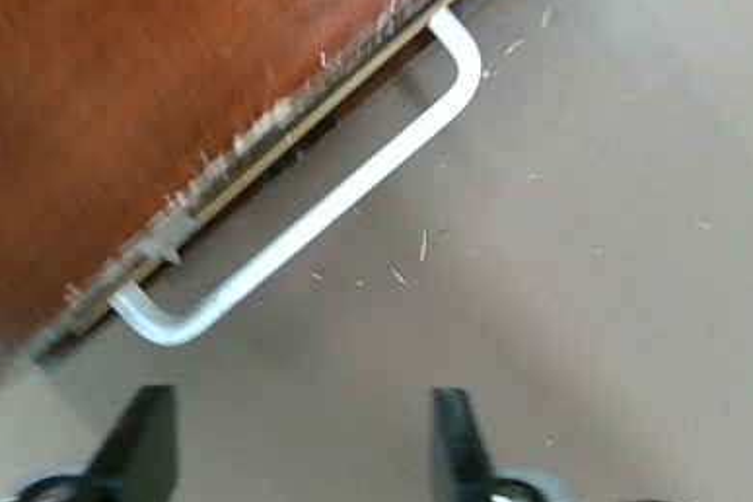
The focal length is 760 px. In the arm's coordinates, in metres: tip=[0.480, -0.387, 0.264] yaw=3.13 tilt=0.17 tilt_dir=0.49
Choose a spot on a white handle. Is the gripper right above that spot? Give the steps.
White handle: at (166, 329)
Spot straight below the gripper: (398, 175)
Gap right in the image ≈ -0.076 m
Gap up in the image ≈ -0.026 m
Image right, in the arm's axes = (cos(yaw), sin(yaw)) = (cos(3.13), sin(3.13)) = (-1.000, 0.012)
Image up, in the arm's axes = (-sin(yaw), cos(yaw)) = (-0.012, -1.000)
Move = gap right × image right + gap up × image up = -0.076 × (-1.000, 0.012) + (-0.026) × (-0.012, -1.000) = (0.076, 0.025) m
Goal = tip + move = (0.480, -0.387) + (0.076, 0.025) = (0.556, -0.362) m
Distance to move = √(0.076² + 0.025²) = 0.080 m
Lined up (within 0.02 m)? 0.080 ≥ 0.02, so no
